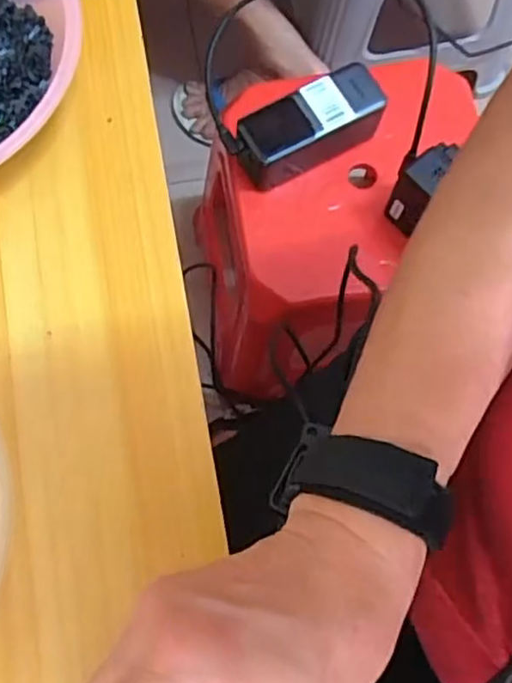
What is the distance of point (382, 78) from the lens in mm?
687

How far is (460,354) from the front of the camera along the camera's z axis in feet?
0.837

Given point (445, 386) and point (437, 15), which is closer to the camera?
point (445, 386)

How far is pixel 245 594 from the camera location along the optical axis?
0.202 meters

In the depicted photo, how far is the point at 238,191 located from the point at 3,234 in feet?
1.065

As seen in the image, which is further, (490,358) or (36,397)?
(36,397)

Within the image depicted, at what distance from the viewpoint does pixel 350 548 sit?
222 mm

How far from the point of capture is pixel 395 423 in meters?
0.244

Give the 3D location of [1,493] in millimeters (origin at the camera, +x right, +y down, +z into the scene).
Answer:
(-125, 75, 298)

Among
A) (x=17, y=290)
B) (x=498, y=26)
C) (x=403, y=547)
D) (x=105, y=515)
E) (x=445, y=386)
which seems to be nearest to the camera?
(x=403, y=547)

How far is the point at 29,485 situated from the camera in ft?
0.985

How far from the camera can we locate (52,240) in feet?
1.125

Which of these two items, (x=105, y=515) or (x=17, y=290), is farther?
(x=17, y=290)

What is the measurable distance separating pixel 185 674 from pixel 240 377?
0.589 metres

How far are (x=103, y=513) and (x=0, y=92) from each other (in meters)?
0.240

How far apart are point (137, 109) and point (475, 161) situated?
7.68 inches

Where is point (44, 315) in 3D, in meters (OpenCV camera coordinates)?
(-0.112, -0.014, 0.330)

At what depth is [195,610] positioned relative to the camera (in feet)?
0.635

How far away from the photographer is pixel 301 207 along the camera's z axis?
2.059ft

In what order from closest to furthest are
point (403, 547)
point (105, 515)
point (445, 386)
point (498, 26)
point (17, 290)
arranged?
1. point (403, 547)
2. point (445, 386)
3. point (105, 515)
4. point (17, 290)
5. point (498, 26)

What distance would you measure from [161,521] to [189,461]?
0.032m

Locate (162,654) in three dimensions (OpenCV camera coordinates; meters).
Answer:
(-0.028, 0.093, 0.184)

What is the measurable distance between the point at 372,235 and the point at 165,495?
0.387 metres
